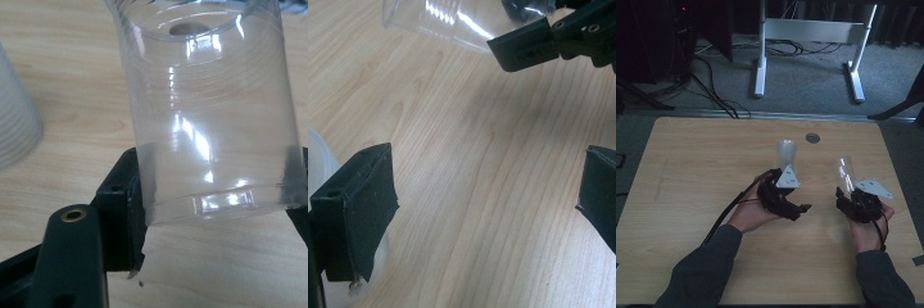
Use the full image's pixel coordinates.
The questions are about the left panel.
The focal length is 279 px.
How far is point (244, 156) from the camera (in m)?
0.08
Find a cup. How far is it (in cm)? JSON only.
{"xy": [212, 109], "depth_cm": 7.7}
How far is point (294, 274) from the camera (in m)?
0.15
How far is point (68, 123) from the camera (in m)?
0.22
